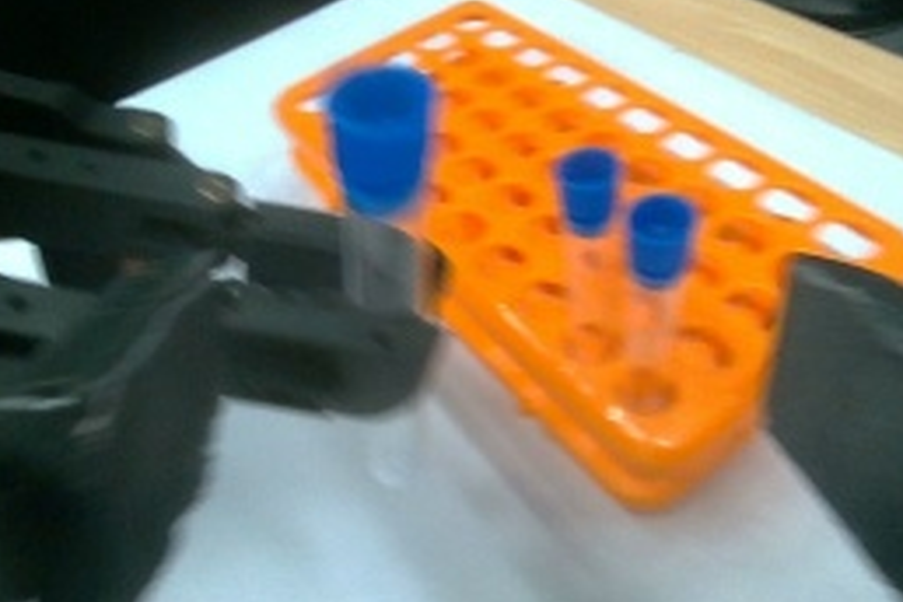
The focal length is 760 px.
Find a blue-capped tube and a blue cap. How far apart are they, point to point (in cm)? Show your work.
Blue-capped tube: at (663, 215), depth ≈ 17.2 cm
Blue cap: at (586, 169), depth ≈ 18.8 cm
Offset in the image plane ≈ 1.8 cm
Depth offset = 18.8 - 17.2 = 1.6 cm
Straight-line distance = sqrt(offset in the image plane^2 + depth offset^2) = sqrt(1.8^2 + 1.6^2) = 2.4 cm
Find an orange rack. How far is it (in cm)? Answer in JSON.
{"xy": [537, 103], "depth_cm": 33.0}
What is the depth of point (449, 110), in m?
0.33
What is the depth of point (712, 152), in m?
0.28
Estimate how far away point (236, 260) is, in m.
0.16
